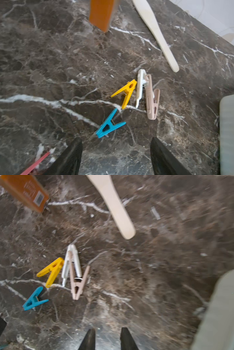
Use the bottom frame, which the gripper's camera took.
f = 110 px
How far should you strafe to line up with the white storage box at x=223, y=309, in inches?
Right: 5.5 inches.
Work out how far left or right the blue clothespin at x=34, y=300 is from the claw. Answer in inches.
Left: 5.3 inches.
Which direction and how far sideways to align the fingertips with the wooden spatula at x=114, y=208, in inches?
Right: 0.4 inches.
